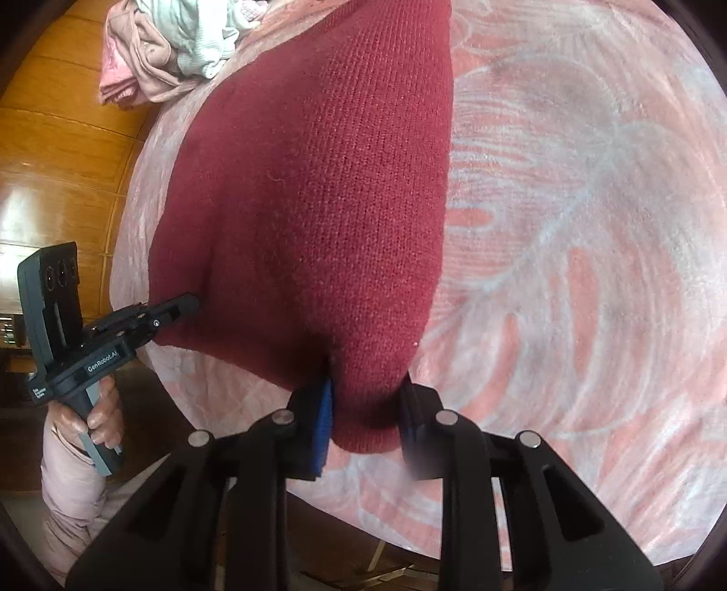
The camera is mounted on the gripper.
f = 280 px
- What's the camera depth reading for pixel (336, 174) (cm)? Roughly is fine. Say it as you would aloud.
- Ten centimetres.
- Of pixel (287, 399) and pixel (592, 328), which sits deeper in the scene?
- Pixel (287, 399).
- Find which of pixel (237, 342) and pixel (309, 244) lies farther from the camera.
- Pixel (237, 342).
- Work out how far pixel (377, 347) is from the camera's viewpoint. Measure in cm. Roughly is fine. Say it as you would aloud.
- Ten centimetres.
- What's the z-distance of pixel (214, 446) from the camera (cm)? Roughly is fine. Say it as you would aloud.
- Seven centimetres.
